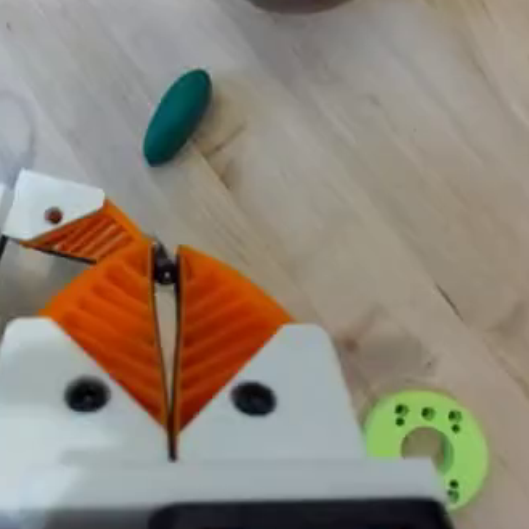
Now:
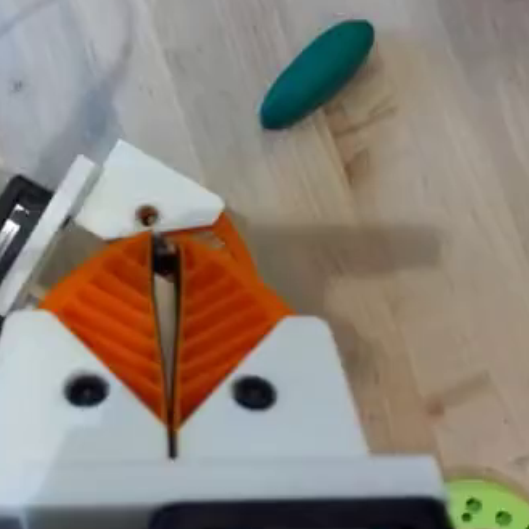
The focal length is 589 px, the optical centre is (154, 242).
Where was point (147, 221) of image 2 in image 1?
[54, 220]
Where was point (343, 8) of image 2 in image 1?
[182, 66]
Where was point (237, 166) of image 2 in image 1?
[139, 200]
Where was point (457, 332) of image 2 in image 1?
[344, 277]
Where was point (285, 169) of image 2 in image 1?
[176, 192]
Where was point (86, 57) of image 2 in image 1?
[1, 151]
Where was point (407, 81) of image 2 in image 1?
[245, 103]
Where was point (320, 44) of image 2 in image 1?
[171, 92]
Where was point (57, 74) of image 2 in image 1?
out of view
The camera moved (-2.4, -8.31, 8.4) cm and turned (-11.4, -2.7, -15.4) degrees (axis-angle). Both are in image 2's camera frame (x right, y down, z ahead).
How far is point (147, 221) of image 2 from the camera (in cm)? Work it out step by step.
In image 1: (54, 220)
Lens distortion: small
With the camera's turn undone = (54, 220) rotated by (11.4, 2.7, 15.4) degrees = (105, 79)
Parallax in y = 79 - 221 = -142 px
Pixels from centre = 79 - 242 = -163 px
Depth = (focal length * move down - pixels from centre * move ahead) / parallax = (589 * (-8.31) - (-163) * 8.4) / (-142) = (-4894.59 - (-1369.2)) / (-142) = -3525.39 / (-142) = 24.8 cm
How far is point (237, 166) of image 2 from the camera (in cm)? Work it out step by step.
In image 1: (139, 200)
Lens distortion: small
With the camera's turn undone = (139, 200) rotated by (11.4, 2.7, 15.4) degrees = (195, 81)
Parallax in y = 81 - 166 = -85 px
Pixels from centre = 81 - 242 = -161 px
Depth = (focal length * move down - pixels from centre * move ahead) / parallax = (589 * (-8.31) - (-161) * 8.4) / (-85) = (-4894.59 - (-1352.4)) / (-85) = -3542.19 / (-85) = 41.7 cm
